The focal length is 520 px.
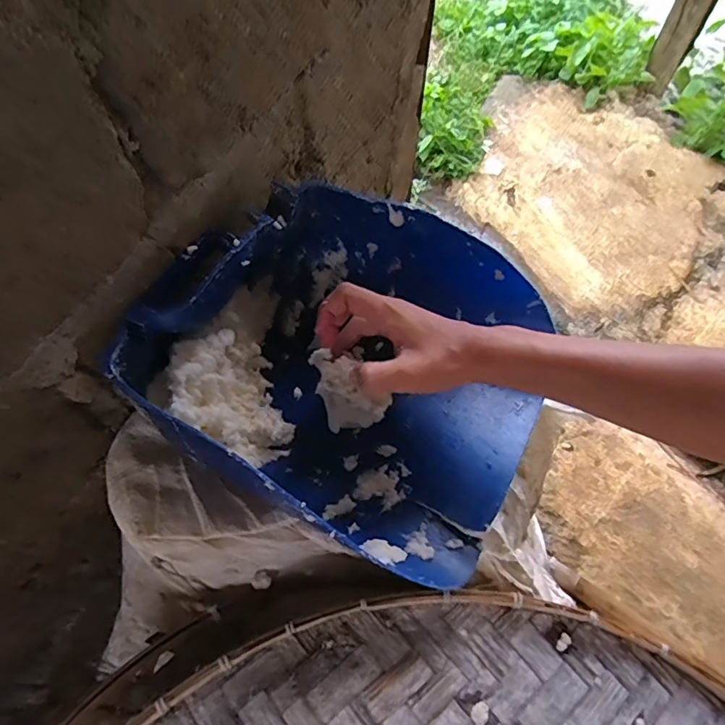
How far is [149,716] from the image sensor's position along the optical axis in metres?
0.390

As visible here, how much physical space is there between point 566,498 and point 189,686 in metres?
0.893

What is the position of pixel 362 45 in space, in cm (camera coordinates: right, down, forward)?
(0.0, -34.8, 56.8)

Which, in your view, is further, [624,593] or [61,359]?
[624,593]

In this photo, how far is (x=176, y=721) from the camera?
399mm

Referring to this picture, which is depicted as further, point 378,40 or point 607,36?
point 607,36

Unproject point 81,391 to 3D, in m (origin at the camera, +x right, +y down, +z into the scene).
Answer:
(-0.238, 0.024, 0.439)

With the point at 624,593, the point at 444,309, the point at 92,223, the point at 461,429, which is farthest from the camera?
the point at 624,593

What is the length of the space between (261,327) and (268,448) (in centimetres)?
14.6

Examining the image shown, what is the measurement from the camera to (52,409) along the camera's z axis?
424 millimetres

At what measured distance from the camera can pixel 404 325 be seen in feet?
1.365

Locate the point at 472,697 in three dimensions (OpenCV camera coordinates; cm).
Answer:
(8.7, 26.3, 40.6)

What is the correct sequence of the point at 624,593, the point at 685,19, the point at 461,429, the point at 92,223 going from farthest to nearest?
1. the point at 685,19
2. the point at 624,593
3. the point at 461,429
4. the point at 92,223

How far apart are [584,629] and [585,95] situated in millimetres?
1583

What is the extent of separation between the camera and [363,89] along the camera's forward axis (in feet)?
2.049

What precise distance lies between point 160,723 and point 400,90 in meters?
0.750

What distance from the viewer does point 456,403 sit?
0.517 meters

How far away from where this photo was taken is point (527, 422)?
0.495 metres

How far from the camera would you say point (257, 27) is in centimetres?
41.5

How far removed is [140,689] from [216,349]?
301mm

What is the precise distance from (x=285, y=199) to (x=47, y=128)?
238 millimetres

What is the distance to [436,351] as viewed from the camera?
41.0cm

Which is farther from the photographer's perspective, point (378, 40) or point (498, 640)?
point (378, 40)
